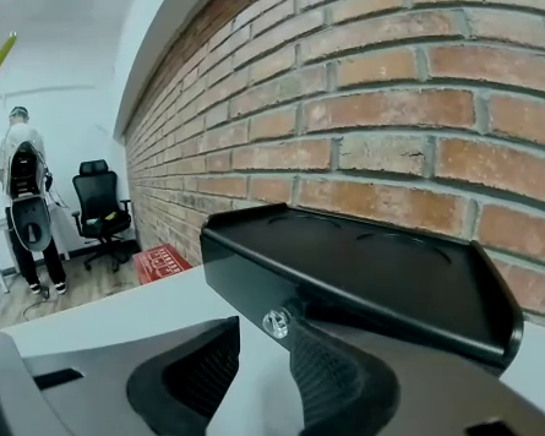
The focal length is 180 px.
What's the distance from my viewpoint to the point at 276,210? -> 0.247 m.
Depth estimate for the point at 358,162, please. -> 0.232 m.
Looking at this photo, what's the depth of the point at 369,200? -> 0.231 m.
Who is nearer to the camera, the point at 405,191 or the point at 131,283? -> The point at 405,191.
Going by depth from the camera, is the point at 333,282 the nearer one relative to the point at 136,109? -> Yes.
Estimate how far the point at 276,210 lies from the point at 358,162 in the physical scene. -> 0.128 m.
